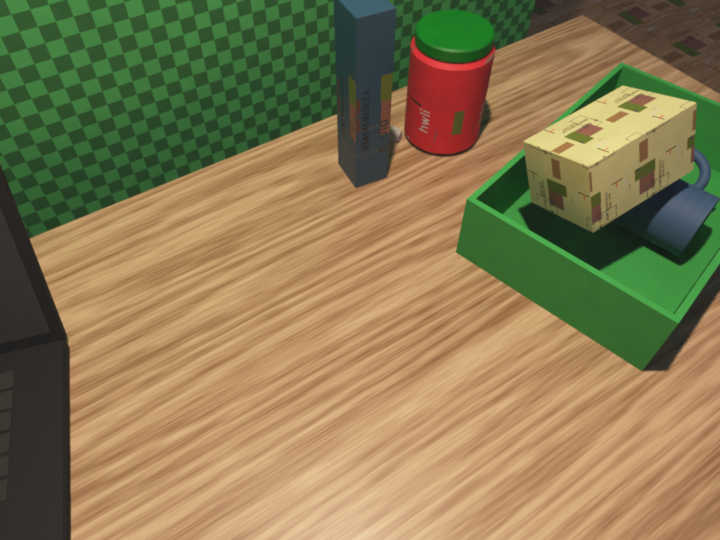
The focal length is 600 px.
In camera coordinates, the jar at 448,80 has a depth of 24.0 inches.
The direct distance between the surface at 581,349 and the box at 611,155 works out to 6.7 inches.
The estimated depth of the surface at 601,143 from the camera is 19.5 inches.
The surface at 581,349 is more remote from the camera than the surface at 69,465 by 2.8 inches.
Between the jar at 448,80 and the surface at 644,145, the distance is 8.1 inches.
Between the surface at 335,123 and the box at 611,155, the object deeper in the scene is the surface at 335,123.
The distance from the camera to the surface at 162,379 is 20.1 inches.
